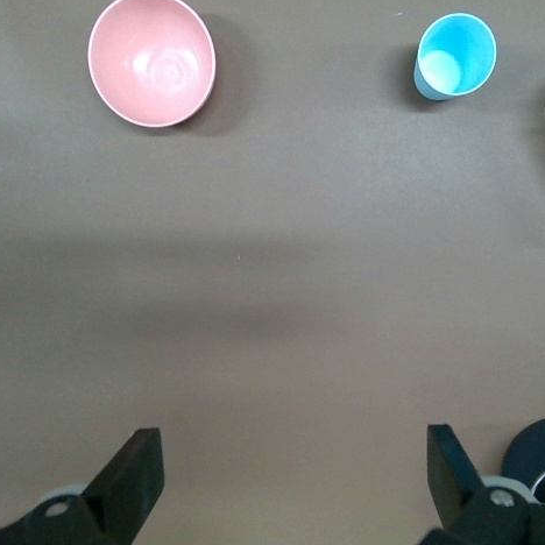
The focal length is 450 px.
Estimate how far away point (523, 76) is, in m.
0.51
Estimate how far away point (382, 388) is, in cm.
58.1
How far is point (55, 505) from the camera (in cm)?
10.3
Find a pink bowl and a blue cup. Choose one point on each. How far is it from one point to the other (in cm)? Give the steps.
Pink bowl: pixel (151, 52), depth ≈ 49.8 cm
Blue cup: pixel (457, 52), depth ≈ 49.6 cm
Offset in the image plane ≈ 33.9 cm
Depth offset = 49.8 − 49.6 = 0.2 cm
Straight-line distance = √(offset in the image plane² + depth offset²) = √(33.9² + 0.2²) = 33.9 cm
